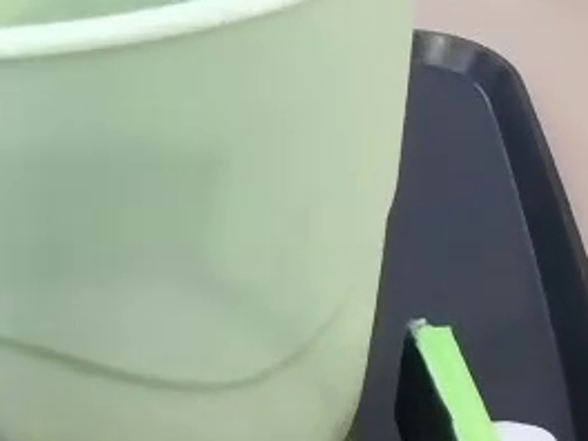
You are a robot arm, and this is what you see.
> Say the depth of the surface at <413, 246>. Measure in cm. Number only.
29.0
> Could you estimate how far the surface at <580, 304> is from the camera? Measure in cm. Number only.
24.7
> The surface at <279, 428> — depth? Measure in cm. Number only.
11.5
